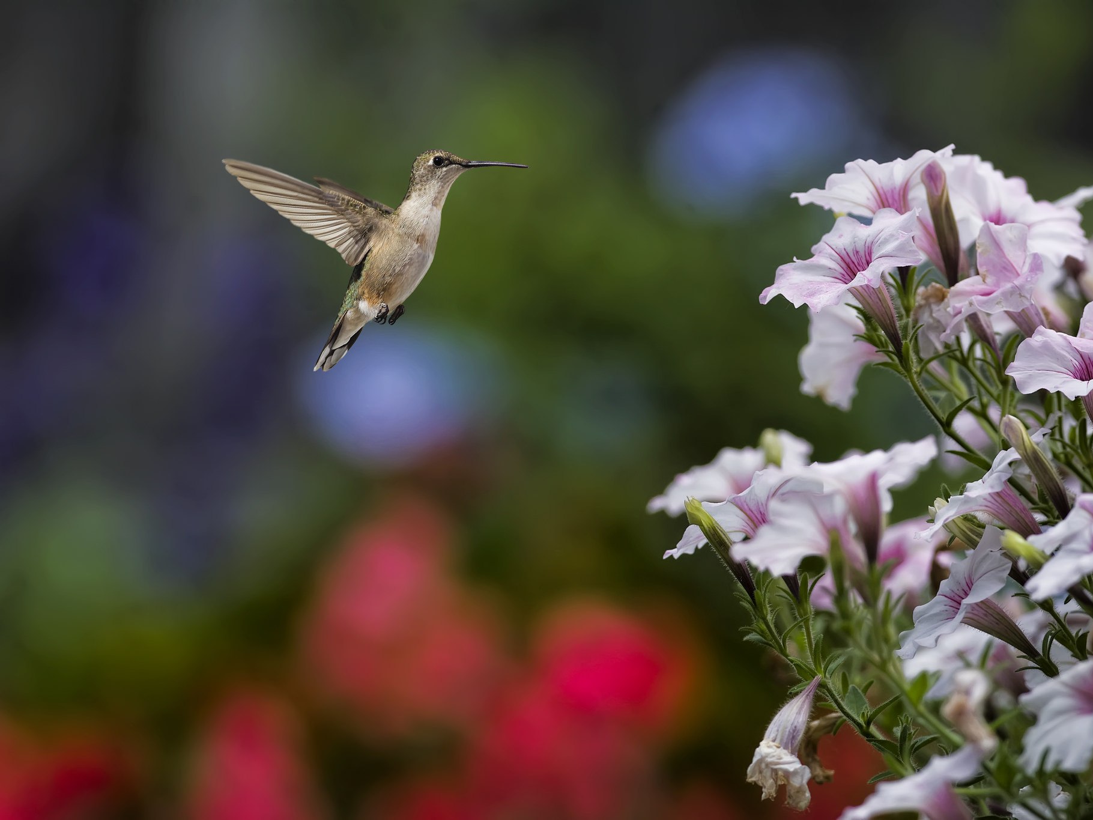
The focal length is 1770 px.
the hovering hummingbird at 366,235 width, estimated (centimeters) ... 7.1
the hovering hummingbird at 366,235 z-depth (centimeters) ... 59.7
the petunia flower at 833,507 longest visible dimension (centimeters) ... 5.6
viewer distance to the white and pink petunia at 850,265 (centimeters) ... 46.2
